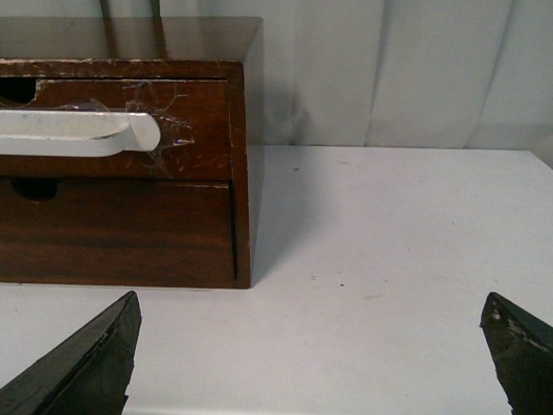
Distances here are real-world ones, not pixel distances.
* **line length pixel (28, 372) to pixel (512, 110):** 70.7 centimetres
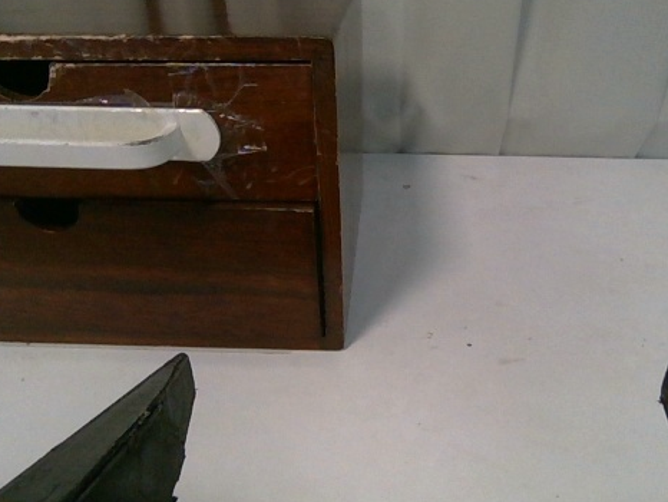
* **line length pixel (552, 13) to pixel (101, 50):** 44.8 centimetres
